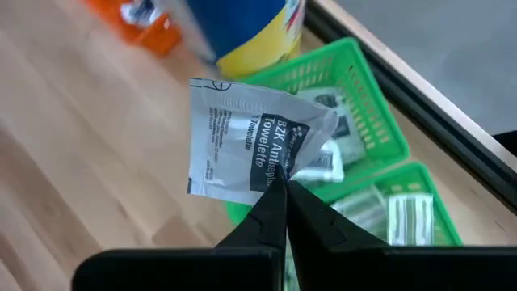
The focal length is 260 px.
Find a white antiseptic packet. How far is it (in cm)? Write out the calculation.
Position in the image: (261, 129)
Opposite edges: (190, 134), (316, 155)
Apparent size = √((316 − 190)² + (155 − 134)²) = 128 px
Actual size ≈ 5.2 cm
Depth = focal length × actual size ÷ apparent size = 260 × 5.2 ÷ 128 = 10.6 cm
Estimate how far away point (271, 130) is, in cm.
10.5
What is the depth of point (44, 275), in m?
0.27
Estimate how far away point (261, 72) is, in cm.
22.3
